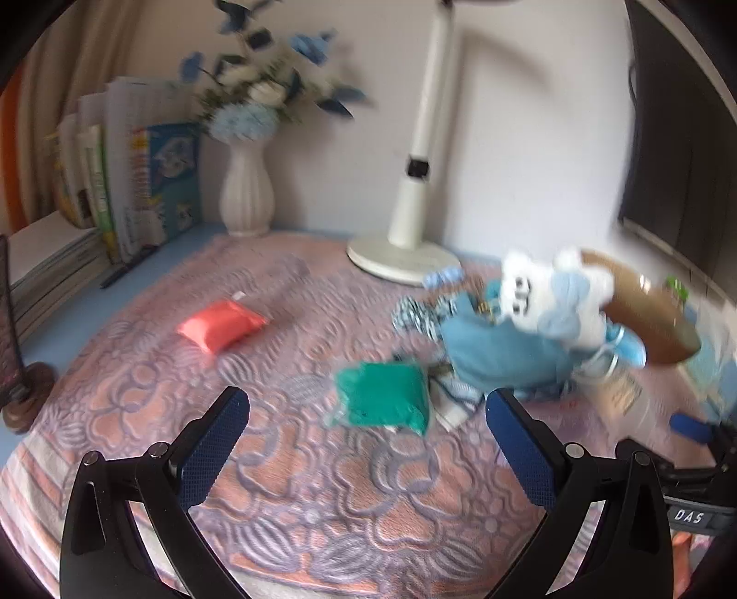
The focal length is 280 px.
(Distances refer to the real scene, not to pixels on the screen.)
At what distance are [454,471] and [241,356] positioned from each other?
171 millimetres

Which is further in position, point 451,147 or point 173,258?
point 451,147

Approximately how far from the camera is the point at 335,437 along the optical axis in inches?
6.31

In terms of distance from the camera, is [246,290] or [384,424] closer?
[384,424]

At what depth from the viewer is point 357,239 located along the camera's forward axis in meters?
0.40

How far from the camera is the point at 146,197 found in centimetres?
32.7

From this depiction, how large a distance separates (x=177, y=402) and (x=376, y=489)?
0.459 ft

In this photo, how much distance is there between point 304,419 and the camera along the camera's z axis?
168mm

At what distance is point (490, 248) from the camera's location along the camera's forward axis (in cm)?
48.3

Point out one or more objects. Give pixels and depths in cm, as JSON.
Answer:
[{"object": "green packet", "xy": [382, 392], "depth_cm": 15.3}]

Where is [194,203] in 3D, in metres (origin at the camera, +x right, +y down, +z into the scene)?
(-0.336, -0.206, 0.457)

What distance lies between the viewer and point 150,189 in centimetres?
32.7

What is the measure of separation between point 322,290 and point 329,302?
0.078 feet

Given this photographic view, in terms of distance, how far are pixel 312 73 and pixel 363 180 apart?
216 mm

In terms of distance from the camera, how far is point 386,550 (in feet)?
0.34

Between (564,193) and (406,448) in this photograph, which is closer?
(406,448)

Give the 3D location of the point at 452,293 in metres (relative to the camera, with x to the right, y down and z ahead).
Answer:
(0.080, -0.014, 0.254)

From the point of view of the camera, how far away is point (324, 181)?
44.8 centimetres
